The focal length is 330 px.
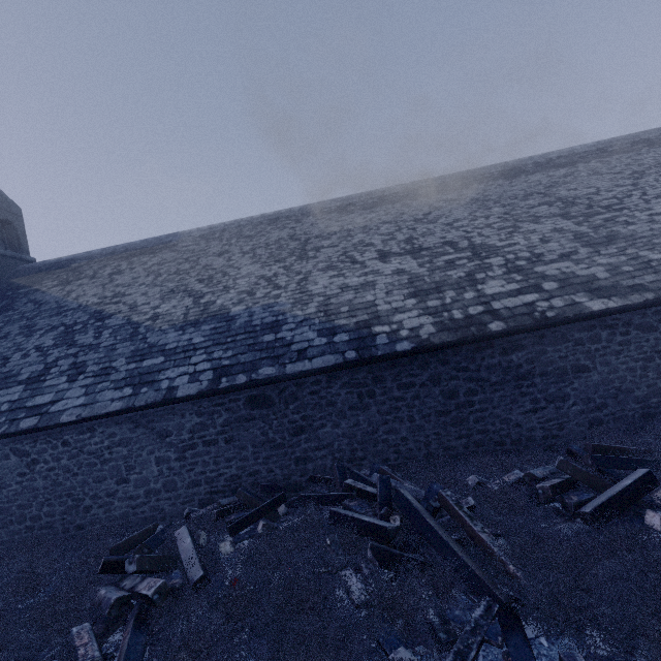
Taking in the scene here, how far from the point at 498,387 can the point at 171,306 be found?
9.02 metres

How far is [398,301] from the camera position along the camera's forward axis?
27.2ft

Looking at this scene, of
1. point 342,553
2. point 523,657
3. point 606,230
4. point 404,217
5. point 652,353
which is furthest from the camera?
point 404,217

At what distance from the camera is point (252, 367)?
7473mm

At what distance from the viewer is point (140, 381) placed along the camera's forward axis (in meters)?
7.76

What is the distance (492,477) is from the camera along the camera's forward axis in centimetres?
577

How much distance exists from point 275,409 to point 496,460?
4612mm

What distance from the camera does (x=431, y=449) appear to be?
721 cm

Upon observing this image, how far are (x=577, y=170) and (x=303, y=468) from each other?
1431 cm

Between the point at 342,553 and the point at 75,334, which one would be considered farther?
the point at 75,334

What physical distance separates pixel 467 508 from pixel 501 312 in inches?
167

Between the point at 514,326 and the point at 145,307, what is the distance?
33.0 feet

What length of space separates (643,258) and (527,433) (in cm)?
518

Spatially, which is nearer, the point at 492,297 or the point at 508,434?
the point at 508,434

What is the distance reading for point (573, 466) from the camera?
17.4ft

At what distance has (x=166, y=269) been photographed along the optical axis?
11734 mm

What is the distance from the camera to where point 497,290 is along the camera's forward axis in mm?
7941

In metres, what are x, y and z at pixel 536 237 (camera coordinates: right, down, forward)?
(5.90, -2.68, 9.46)

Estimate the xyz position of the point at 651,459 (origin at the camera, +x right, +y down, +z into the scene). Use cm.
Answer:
(532, 213, 548)

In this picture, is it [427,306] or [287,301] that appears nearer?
[427,306]

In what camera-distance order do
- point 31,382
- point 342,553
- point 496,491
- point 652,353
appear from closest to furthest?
point 342,553, point 496,491, point 652,353, point 31,382

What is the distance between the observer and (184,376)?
7637 millimetres

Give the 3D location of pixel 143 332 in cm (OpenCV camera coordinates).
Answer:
(-520, 4, 917)
